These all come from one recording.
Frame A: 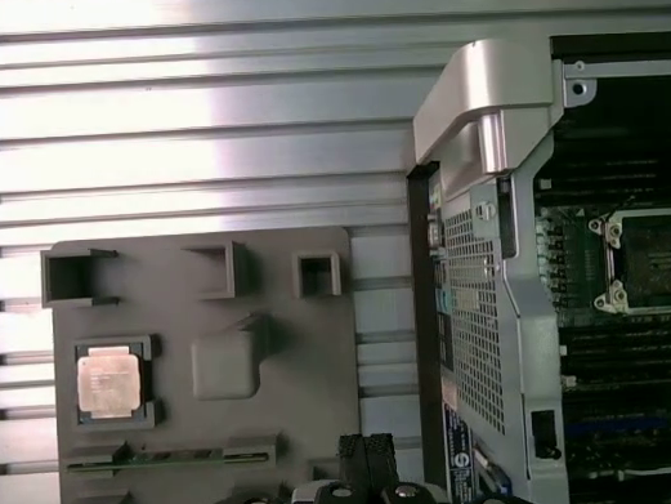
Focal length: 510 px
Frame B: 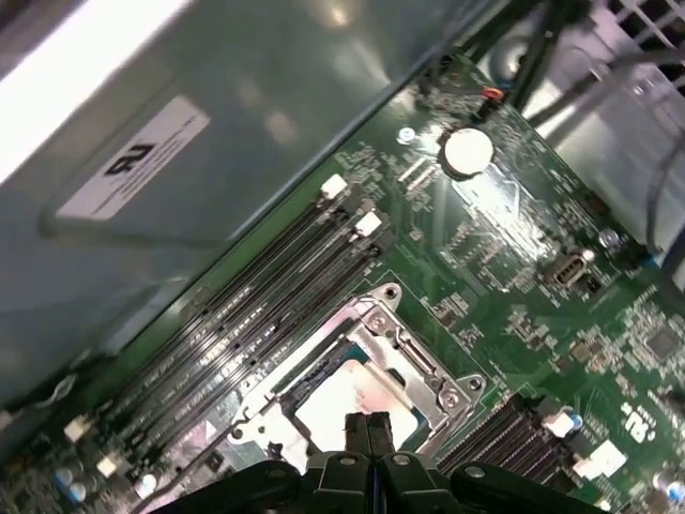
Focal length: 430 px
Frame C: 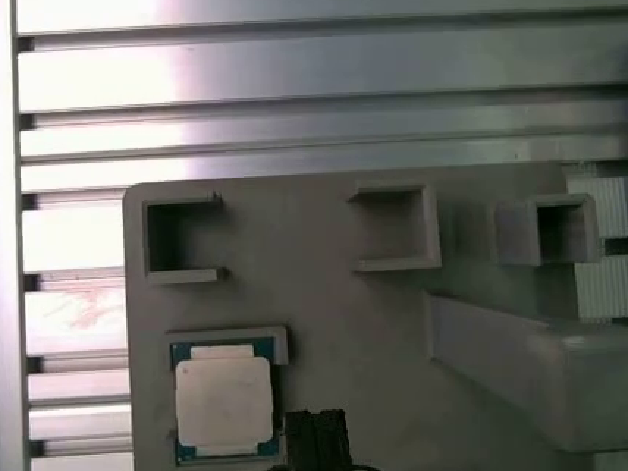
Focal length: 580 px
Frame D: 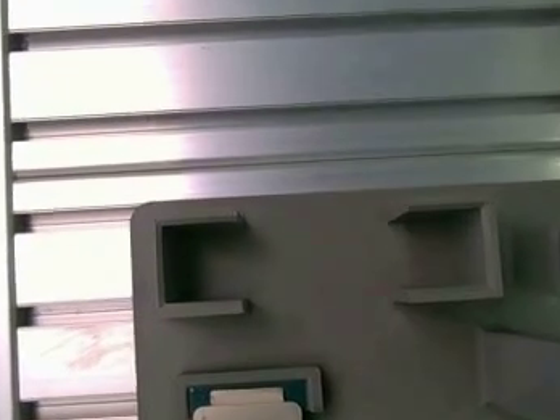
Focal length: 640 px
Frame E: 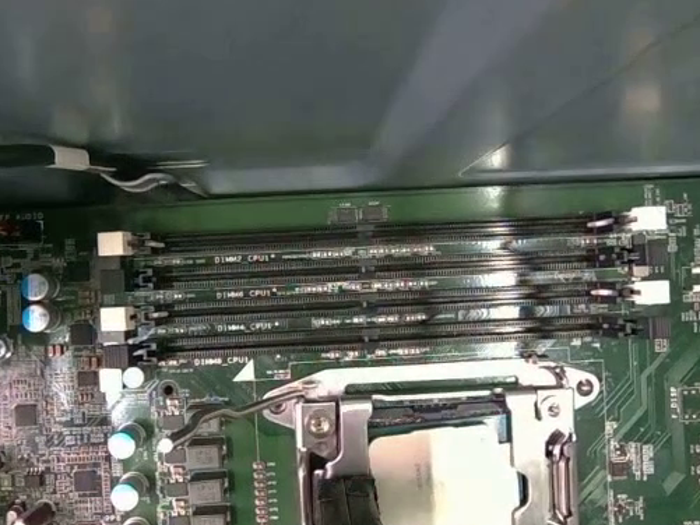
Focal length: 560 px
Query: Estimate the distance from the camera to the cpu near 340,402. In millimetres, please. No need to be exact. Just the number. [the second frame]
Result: 183
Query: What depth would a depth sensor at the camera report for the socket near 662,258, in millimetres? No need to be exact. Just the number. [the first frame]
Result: 366
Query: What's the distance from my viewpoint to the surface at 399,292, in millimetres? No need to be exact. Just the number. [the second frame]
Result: 188
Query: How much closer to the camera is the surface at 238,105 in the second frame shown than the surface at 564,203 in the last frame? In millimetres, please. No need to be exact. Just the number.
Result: 83
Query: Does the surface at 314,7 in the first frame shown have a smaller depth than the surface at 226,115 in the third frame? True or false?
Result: false
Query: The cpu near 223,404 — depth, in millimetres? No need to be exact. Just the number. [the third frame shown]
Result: 261
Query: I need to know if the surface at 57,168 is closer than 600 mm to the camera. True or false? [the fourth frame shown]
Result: true
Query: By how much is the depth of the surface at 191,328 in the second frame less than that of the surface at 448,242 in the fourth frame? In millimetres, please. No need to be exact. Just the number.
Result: 77
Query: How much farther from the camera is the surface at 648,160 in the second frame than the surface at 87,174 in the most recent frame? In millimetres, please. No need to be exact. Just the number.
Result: 68
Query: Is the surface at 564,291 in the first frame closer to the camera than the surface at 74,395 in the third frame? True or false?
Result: false
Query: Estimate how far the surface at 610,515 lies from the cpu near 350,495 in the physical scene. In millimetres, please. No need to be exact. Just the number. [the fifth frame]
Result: 89
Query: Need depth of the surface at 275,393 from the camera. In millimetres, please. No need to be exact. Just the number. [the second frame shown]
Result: 190
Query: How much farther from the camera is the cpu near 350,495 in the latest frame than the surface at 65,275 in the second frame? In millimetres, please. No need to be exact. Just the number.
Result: 47
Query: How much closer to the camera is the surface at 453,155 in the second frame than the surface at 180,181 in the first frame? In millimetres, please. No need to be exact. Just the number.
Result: 198
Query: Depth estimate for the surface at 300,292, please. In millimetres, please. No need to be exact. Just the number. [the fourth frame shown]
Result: 265
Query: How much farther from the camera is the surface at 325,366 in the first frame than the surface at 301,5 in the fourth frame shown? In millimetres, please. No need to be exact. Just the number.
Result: 87
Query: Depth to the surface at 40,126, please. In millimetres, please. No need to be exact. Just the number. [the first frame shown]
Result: 379
